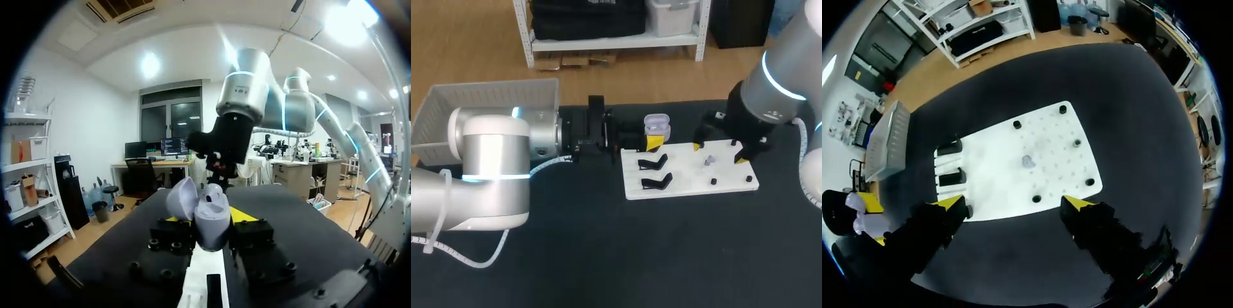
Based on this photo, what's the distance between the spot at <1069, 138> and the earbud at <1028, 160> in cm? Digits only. 7.4
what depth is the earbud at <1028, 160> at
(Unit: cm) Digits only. 19.7
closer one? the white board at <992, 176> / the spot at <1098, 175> spot at <1098, 175>
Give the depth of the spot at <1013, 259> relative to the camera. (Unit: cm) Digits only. 17.7
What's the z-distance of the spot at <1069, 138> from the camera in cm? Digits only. 20.2
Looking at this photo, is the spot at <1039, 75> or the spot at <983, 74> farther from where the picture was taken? spot at <983, 74>
